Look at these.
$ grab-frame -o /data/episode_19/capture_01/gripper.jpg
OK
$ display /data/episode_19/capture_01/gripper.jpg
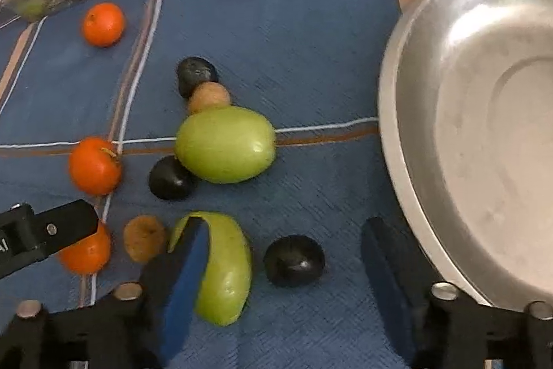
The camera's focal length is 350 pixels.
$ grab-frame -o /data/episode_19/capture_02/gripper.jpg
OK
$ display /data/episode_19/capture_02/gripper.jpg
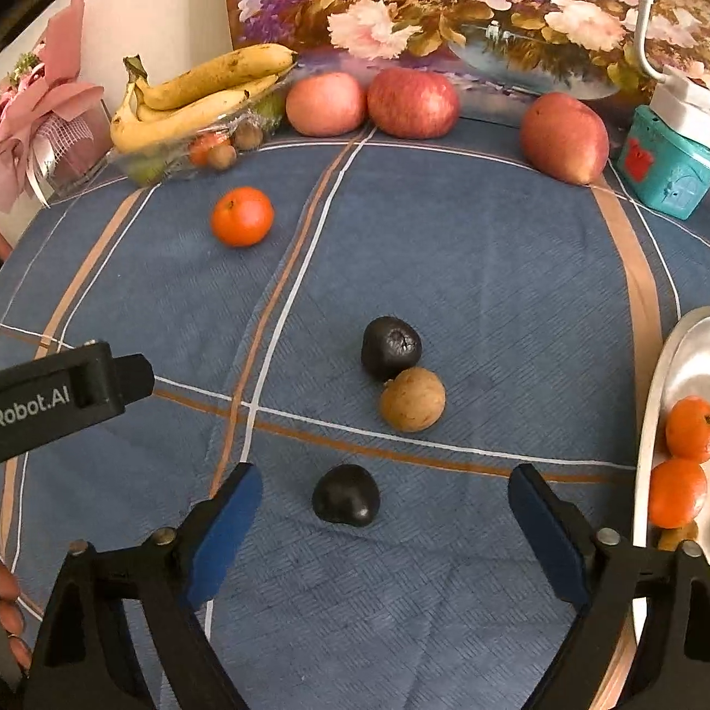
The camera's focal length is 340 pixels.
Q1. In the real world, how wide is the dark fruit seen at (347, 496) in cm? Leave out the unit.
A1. 2.5

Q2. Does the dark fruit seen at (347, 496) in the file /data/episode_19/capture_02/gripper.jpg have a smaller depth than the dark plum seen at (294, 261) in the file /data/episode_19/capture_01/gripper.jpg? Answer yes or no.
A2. Yes.

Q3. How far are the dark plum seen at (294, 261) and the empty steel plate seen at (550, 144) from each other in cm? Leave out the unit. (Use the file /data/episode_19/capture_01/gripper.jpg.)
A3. 14.7

